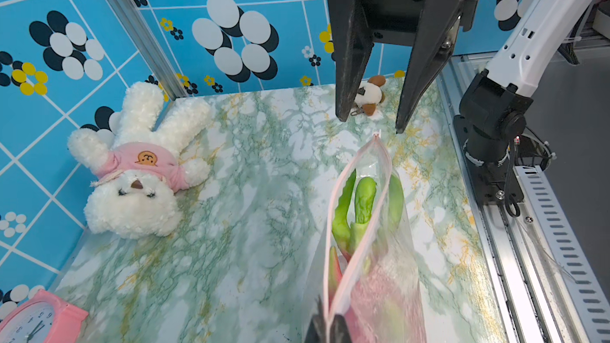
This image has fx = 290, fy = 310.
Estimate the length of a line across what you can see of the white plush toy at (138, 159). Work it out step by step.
Physical span ≈ 30.6 cm
Edges: (133, 238), (143, 82)
Apparent span = √((143 - 133)² + (238 - 82)²) = 156 px
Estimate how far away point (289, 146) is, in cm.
63.4
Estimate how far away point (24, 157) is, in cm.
49.9
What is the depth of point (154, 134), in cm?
59.8
